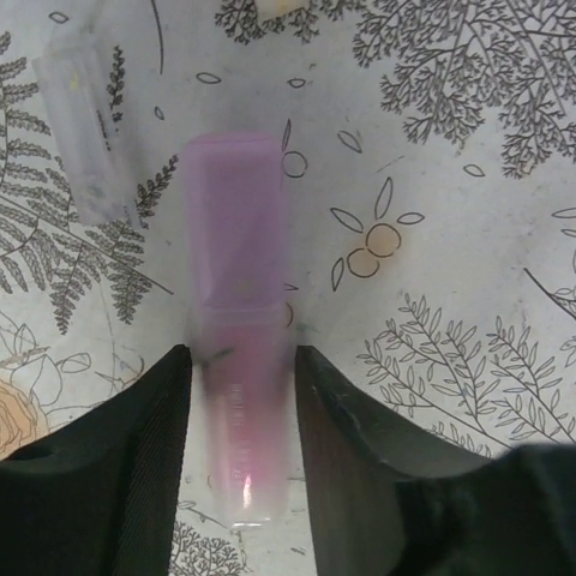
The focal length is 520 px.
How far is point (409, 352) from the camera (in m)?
0.151
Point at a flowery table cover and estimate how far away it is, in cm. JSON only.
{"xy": [515, 132], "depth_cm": 12.8}
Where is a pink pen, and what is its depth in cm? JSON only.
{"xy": [232, 171], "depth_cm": 12.3}
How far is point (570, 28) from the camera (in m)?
0.120
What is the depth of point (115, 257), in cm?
14.2
